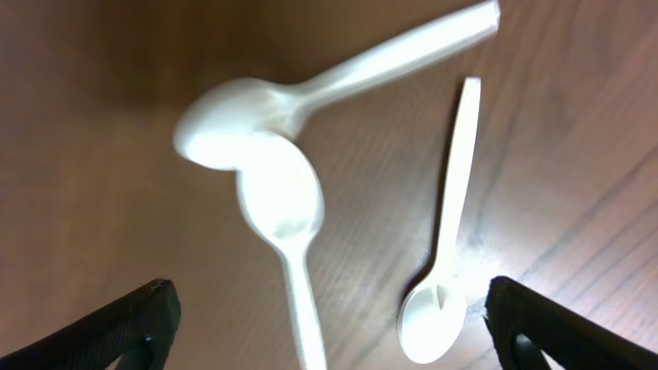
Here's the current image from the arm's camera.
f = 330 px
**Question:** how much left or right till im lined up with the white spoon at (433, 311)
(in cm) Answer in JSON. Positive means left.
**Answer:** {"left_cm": -6.2}

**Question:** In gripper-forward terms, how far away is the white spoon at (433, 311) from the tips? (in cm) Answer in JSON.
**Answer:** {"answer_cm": 7.4}

